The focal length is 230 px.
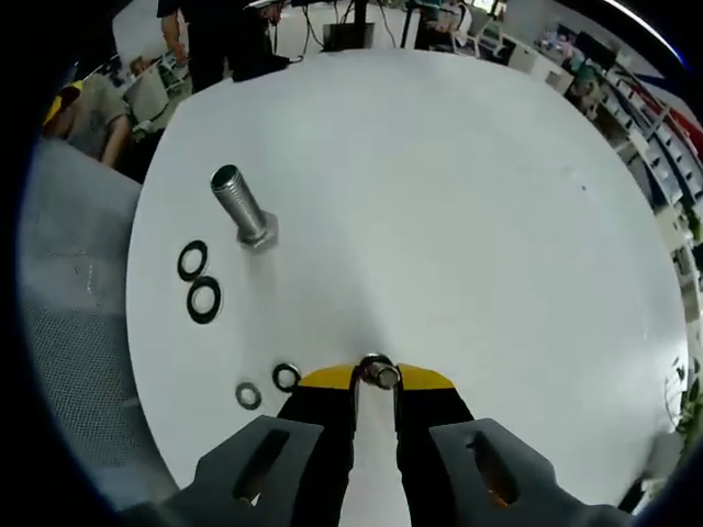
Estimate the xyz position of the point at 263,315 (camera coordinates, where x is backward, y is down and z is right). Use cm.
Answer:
(-13.9, 3.4, -6.9)

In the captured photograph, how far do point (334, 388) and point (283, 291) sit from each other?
8.1 cm

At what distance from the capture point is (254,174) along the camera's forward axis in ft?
0.609

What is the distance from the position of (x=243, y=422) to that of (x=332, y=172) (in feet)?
0.669

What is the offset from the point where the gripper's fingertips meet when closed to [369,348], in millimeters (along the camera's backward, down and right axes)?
(-8, -4, -10)

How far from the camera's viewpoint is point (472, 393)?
126 mm

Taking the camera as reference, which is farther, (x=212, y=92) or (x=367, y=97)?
(x=212, y=92)

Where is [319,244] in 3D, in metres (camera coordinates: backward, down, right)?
(-0.161, -0.014, -0.034)

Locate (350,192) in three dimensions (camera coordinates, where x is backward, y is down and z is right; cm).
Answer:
(-18.1, -5.7, -1.4)

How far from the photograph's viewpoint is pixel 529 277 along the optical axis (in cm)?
16.2

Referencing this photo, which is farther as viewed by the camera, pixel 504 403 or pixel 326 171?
pixel 326 171

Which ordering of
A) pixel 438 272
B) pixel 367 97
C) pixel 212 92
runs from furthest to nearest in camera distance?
pixel 212 92 > pixel 367 97 > pixel 438 272

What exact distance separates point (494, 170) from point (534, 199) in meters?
0.054

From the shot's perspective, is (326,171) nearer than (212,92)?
Yes

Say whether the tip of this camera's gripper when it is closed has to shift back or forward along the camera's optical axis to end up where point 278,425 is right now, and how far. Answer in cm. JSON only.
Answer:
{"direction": "back", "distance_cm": 7.2}

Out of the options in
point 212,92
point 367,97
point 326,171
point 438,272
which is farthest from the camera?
point 212,92

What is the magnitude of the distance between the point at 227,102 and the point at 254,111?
0.088m

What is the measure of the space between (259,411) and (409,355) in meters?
0.103

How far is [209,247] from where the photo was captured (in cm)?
15.5

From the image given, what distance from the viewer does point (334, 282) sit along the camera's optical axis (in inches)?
5.94

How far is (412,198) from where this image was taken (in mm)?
182

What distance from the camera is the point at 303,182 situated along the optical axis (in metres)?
0.183

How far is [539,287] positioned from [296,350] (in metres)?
0.195

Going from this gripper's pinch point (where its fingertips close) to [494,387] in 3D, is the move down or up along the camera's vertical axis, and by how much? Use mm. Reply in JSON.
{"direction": "down", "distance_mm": 30}

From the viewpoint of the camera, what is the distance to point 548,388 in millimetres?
126

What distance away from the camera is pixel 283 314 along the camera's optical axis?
0.141m

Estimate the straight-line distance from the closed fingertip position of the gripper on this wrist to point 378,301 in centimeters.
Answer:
3.8
